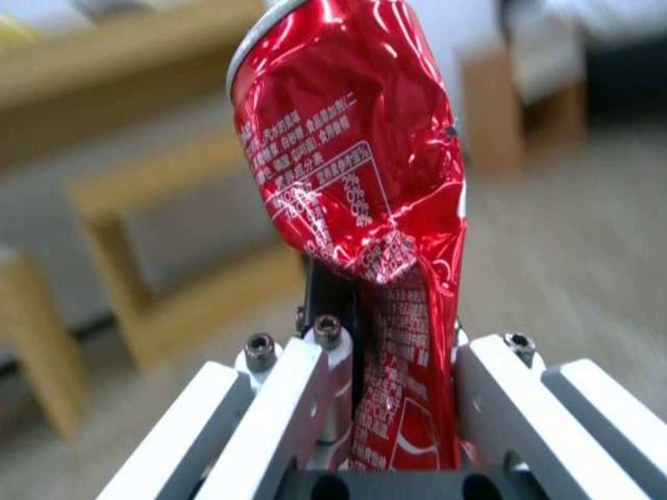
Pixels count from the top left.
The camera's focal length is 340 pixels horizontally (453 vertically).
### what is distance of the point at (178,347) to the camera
The point at (178,347) sits about 113.7 cm away.

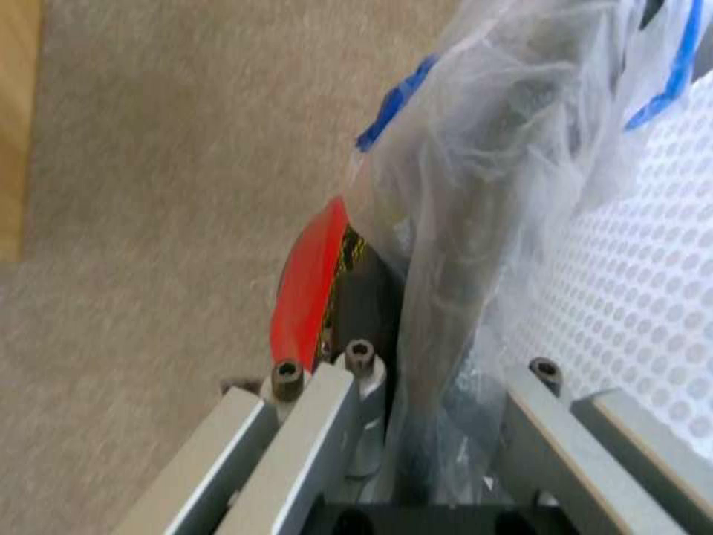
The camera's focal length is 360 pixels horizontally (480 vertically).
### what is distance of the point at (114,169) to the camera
The point at (114,169) sits about 40.0 cm away.

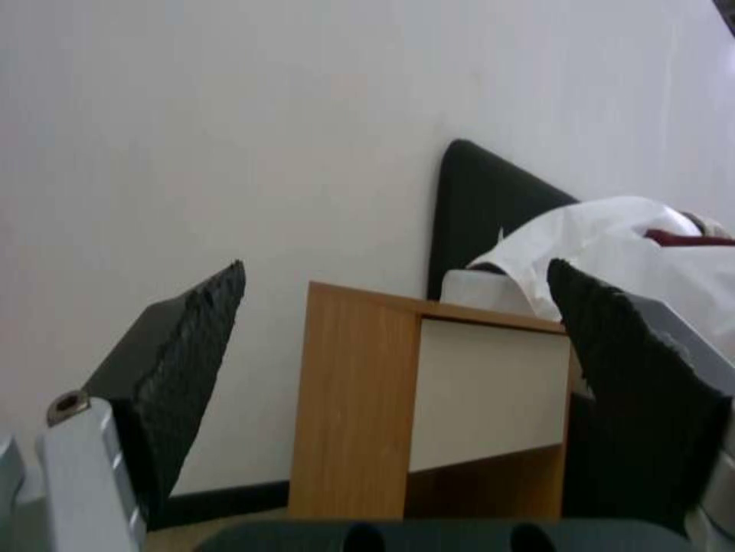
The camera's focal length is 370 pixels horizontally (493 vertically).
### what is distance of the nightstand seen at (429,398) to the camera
The nightstand seen at (429,398) sits about 50.6 cm away.

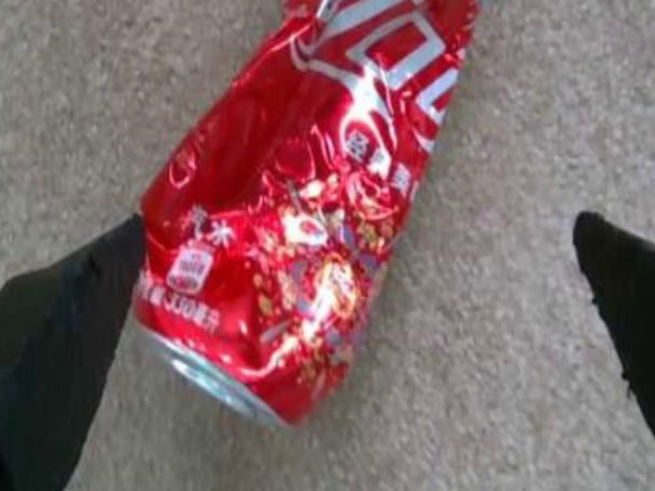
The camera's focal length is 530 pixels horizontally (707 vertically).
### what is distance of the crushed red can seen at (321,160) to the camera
The crushed red can seen at (321,160) sits about 16.3 cm away.

